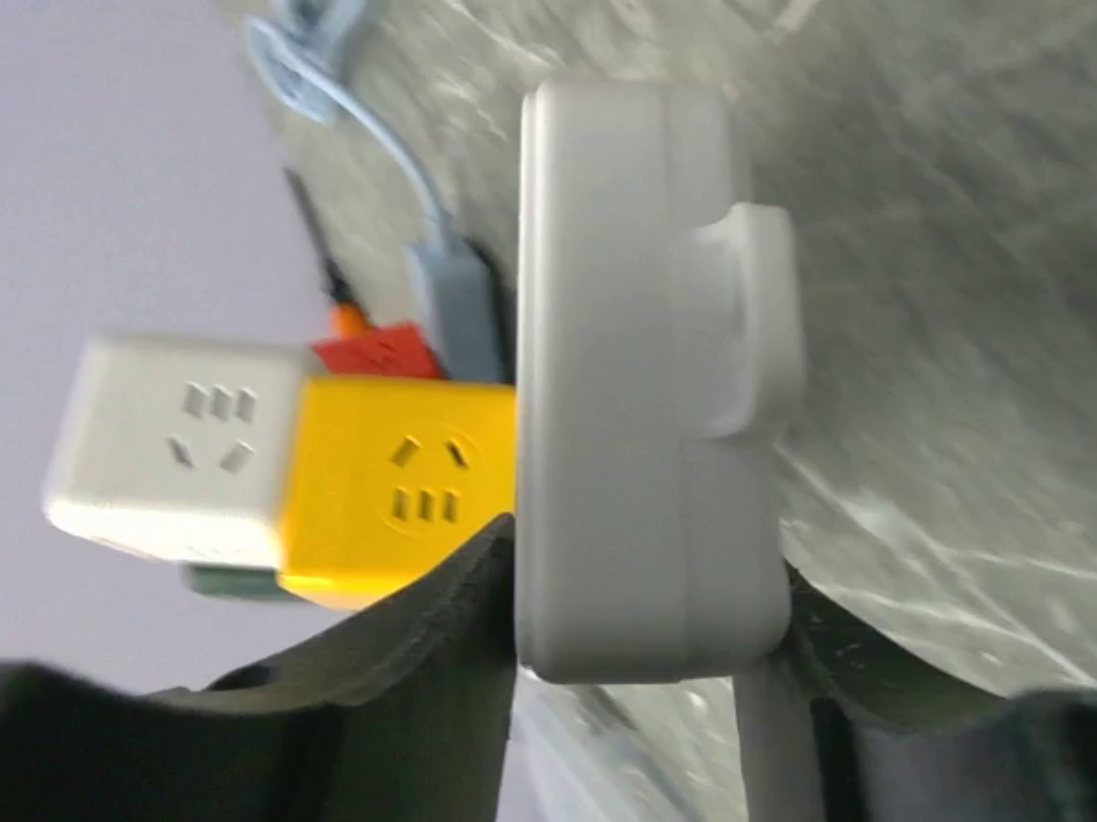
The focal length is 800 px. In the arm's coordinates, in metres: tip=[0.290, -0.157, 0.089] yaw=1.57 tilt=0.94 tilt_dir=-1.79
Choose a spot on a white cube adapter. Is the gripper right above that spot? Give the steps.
White cube adapter: pixel (659, 322)
Spot straight below the gripper: (913, 391)
Error right in the picture ≈ 0.015 m, ignoring height (the point only appears left of the landing spot because of the viewpoint)
Error up in the picture ≈ 0.057 m
Picture right, in the arm's axes = (cos(yaw), sin(yaw)) = (cos(1.57), sin(1.57)) = (0.001, 1.000)
Picture up, in the arm's axes = (-sin(yaw), cos(yaw)) = (-1.000, 0.001)
Move = error right * picture right + error up * picture up = 0.015 * (0.001, 1.000) + 0.057 * (-1.000, 0.001) = (-0.057, 0.015) m
Target = tip + move = (0.290, -0.157) + (-0.057, 0.015) = (0.233, -0.142) m
Length of the move = sqrt((-0.057)^2 + 0.015^2) = 0.059 m
Lined up (within 0.02 m)? 0.059 >= 0.02, so no
